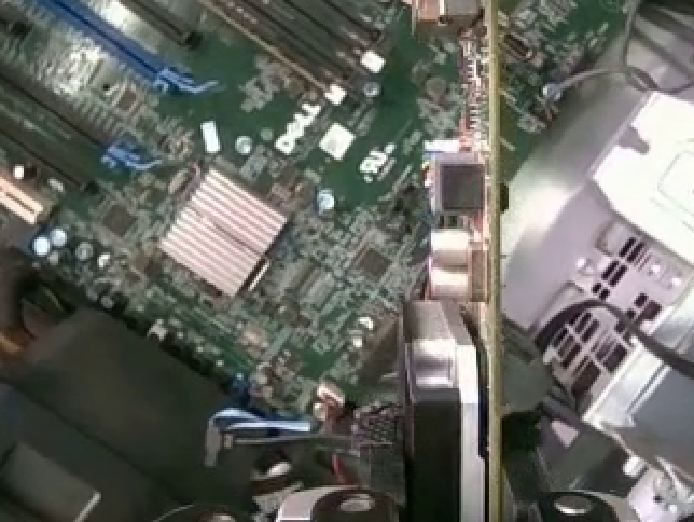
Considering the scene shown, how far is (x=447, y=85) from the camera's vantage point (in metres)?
0.37

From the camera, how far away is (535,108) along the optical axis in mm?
370

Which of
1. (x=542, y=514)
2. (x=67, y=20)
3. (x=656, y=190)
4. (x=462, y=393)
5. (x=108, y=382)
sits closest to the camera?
(x=542, y=514)

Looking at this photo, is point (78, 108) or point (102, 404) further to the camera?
point (78, 108)

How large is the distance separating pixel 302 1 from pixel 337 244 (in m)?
0.11

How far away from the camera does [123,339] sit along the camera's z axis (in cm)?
36.4

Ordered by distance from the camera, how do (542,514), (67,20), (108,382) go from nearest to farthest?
(542,514) → (108,382) → (67,20)

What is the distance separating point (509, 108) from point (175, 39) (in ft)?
0.49

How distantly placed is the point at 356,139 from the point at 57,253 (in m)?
0.14

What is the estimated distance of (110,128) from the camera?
0.38m

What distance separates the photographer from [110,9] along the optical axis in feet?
1.22

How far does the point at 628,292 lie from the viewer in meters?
0.35

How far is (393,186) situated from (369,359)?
0.265 feet

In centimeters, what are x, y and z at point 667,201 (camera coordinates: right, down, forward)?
(11.6, -2.1, 30.1)

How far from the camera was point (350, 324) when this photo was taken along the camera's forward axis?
1.298 feet

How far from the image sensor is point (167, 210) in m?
0.39

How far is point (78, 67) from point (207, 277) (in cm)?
10.9

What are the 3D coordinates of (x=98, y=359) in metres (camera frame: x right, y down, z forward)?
(-0.095, 0.037, 0.336)

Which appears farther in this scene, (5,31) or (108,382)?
(5,31)

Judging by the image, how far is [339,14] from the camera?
36.3cm

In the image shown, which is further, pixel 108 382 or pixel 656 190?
pixel 108 382

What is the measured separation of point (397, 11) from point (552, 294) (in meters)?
0.15

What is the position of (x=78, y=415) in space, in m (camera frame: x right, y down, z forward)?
(-0.090, 0.051, 0.296)
